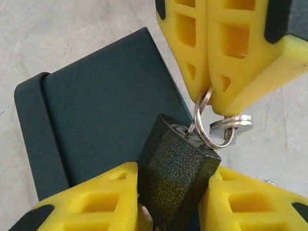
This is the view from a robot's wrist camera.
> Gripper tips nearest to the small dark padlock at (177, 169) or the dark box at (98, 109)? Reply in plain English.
Go with the small dark padlock.
